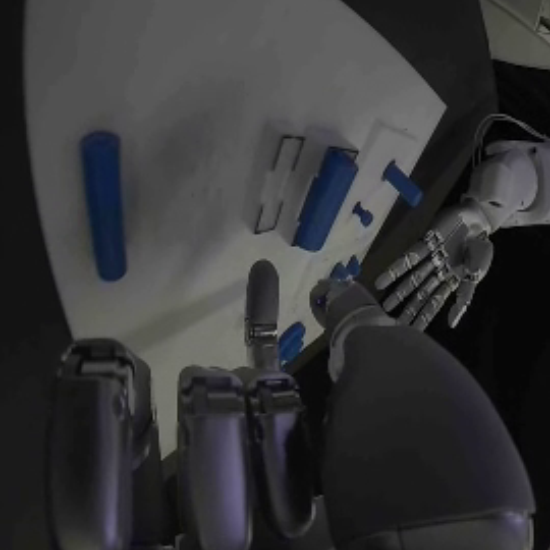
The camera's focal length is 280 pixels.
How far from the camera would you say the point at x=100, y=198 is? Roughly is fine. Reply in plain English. Looks like 94 millimeters.
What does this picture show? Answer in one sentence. A dark robot hand reaches over a white surface holding several blue pieces, while another robot hand rests open at the right.
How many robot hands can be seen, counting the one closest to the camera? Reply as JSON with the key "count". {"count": 2}
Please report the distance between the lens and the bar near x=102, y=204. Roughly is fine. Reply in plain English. The camera is 96 millimeters from the bar near x=102, y=204.
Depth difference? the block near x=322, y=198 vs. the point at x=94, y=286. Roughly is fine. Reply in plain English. About 60 millimeters further away.
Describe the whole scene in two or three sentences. A white surface with a curved edge has blue pieces of different shapes on it, including a long rounded bar lying apart from the others on the left. The dark fingers of a robot hand fill the bottom of the view, and a lighter robot hand is open, palm showing, on the right. The lighting is dim and the area around the surface is mostly dark.
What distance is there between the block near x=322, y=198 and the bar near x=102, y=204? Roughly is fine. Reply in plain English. It comes to 135 millimeters.
